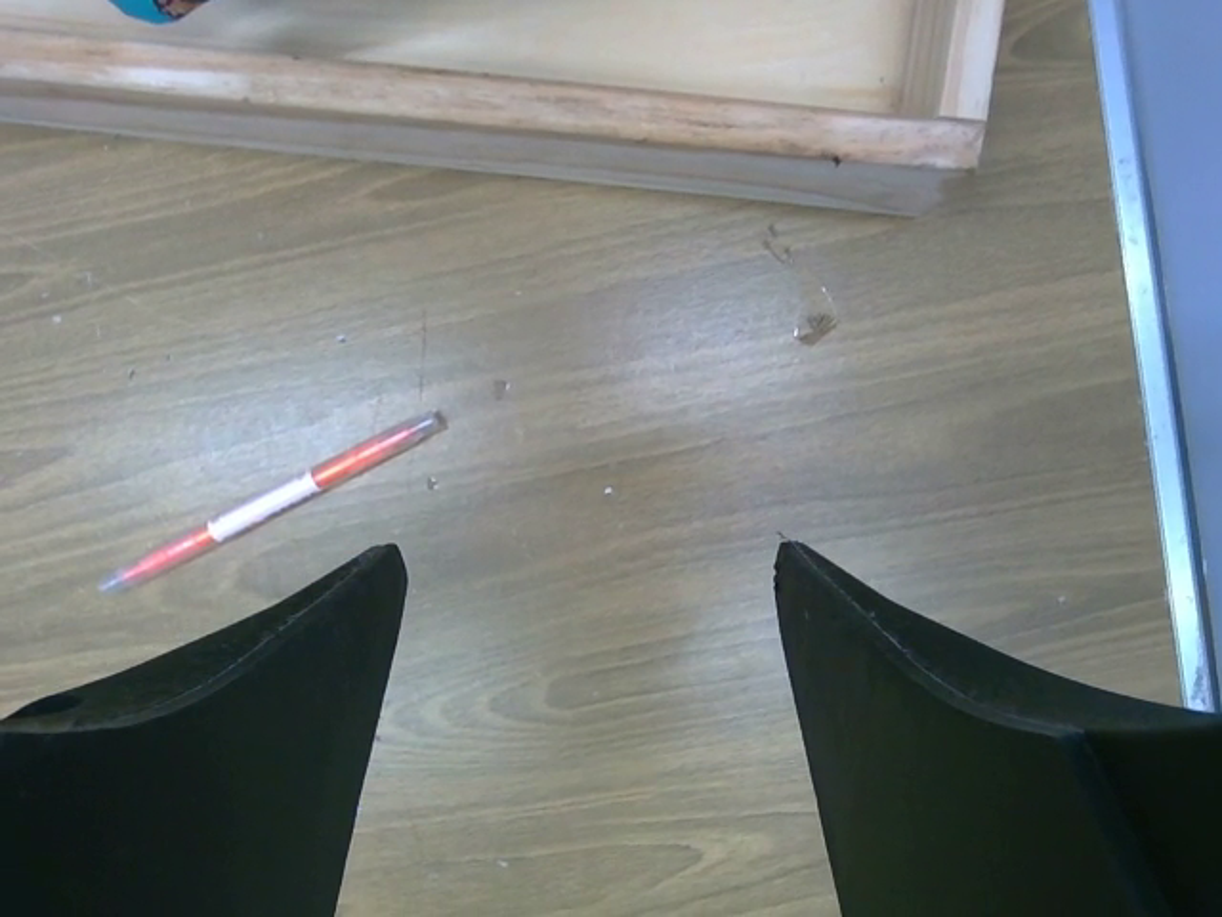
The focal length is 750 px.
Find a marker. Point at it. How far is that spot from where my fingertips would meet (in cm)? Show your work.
Where the fingertips would meet: pixel (585, 561), depth ≈ 14.9 cm
Marker: pixel (409, 434), depth ≈ 29.7 cm
Ahead = object depth − fingertip depth = 29.7 − 14.9 = 14.8 cm
Right of the fingertips ≈ -7.6 cm
Down from the fingertips ≈ -3.1 cm
Total distance = √(ahead² + right² + down²) = √(14.8² + (-7.6)² + (-3.1)²) = 16.9 cm
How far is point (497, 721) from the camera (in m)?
0.31
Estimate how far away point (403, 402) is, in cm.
30.1
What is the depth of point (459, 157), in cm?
27.9
